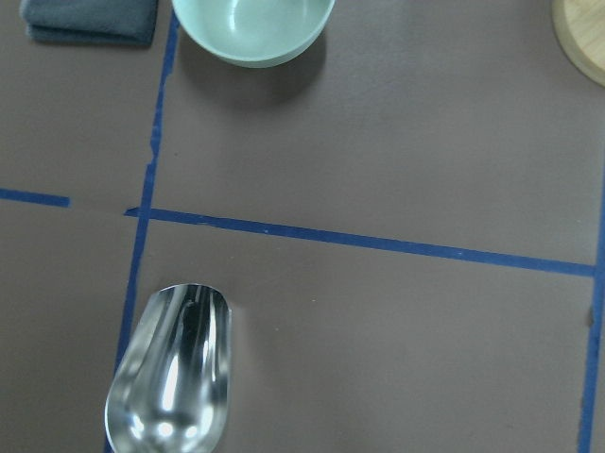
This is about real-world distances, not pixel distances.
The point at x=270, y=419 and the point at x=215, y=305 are 11.1 centimeters apart.
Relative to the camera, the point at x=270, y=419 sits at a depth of 38.1 centimeters.
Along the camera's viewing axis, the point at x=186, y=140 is 40.3 centimeters out.
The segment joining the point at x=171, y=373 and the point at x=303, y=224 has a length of 16.8 centimeters.
